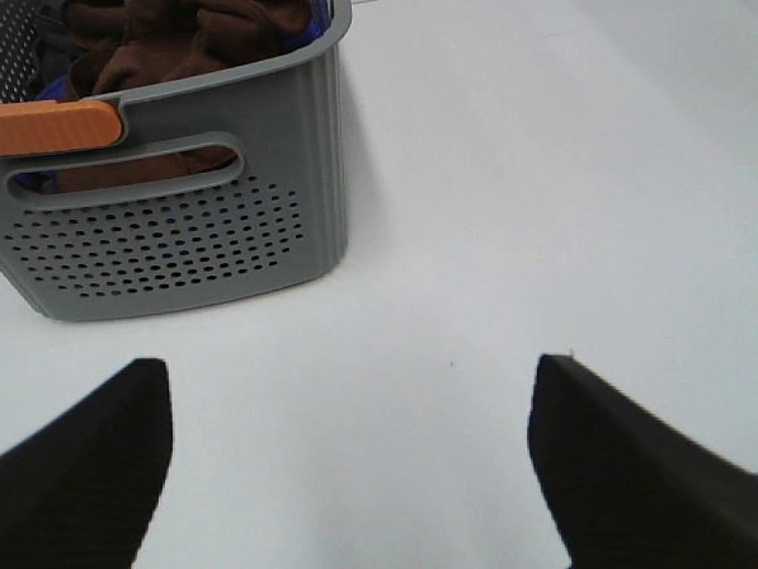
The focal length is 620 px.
Robot, how far forward along the gripper's axis is the grey perforated basket near x=175, y=231 from your fingertips?
=> approximately 0.244 m
Is the crumpled brown towel near x=188, y=29 beyond where the jaws end up after a 0.2 m advance along their pointing direction?
=> yes
In the left-right direction, how far is the grey perforated basket near x=175, y=231 from the fingers?
=> 0.098 m to the left
